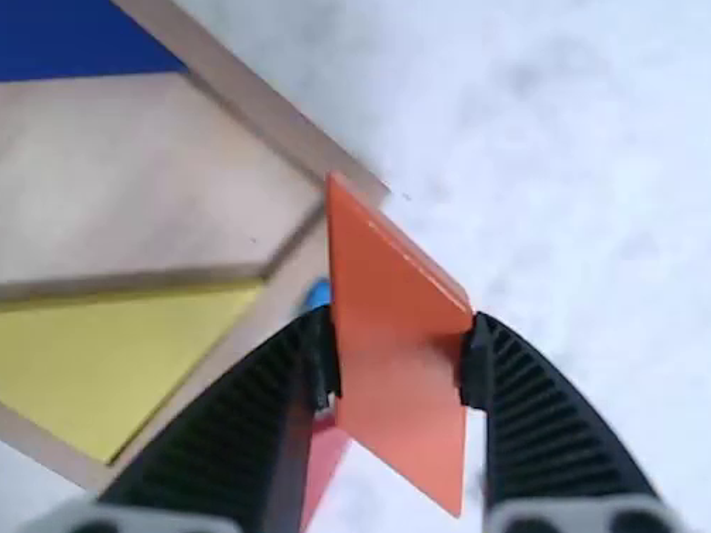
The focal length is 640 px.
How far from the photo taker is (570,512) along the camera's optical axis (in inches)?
2.95

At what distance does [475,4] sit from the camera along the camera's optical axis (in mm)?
167

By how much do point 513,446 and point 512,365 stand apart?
0.02 metres

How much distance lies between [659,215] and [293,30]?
12.2 cm

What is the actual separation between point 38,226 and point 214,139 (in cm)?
5.0

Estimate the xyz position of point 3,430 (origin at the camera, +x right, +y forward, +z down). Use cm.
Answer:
(-9.7, 18.8, 4.5)

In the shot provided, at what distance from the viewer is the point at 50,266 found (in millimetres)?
175

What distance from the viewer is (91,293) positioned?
17.9 cm

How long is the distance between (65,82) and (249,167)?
0.05 m

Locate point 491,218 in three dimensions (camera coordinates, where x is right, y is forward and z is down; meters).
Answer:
(0.040, 0.185, -0.014)

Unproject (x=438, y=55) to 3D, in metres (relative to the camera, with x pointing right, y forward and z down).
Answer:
(0.023, 0.170, -0.057)

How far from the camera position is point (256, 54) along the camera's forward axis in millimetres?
166

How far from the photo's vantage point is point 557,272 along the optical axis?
0.19 m

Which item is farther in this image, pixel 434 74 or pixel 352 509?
pixel 352 509

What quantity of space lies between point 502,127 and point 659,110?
0.159ft

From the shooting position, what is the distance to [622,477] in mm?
83

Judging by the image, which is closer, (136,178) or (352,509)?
(136,178)

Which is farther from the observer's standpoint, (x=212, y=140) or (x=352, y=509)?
(x=352, y=509)

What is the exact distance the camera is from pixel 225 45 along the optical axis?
0.533 feet

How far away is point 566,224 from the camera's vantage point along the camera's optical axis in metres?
0.19

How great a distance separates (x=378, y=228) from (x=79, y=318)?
9.8cm
